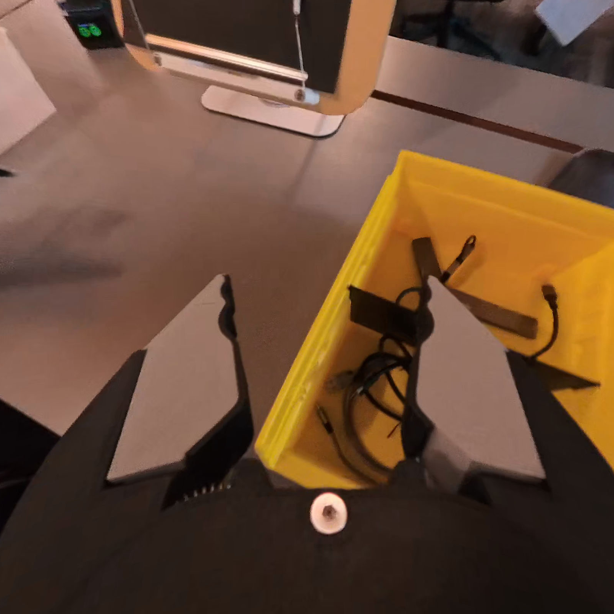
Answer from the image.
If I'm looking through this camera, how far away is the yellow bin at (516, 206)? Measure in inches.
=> Approx. 10.6in
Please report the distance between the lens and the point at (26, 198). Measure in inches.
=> Approx. 17.0in
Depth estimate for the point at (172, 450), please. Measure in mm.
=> Approx. 65mm
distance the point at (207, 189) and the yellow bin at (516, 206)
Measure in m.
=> Approx. 0.363m
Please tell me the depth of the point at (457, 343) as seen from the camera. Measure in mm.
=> Approx. 88mm
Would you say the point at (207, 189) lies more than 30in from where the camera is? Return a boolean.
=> False
